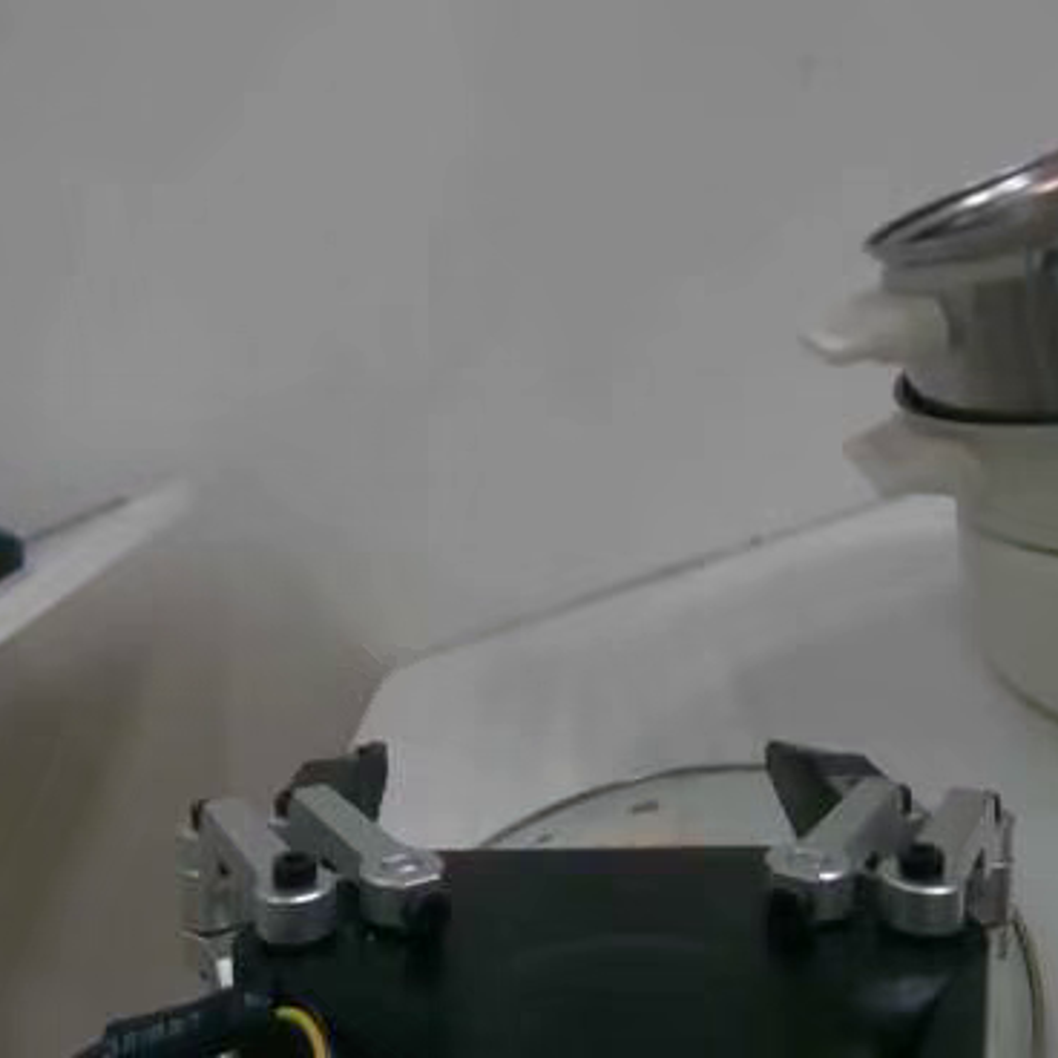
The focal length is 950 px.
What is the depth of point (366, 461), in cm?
74.6
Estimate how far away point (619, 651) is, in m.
0.655
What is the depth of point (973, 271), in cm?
33.9
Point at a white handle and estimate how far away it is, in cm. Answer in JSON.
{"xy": [886, 329], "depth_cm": 37.8}
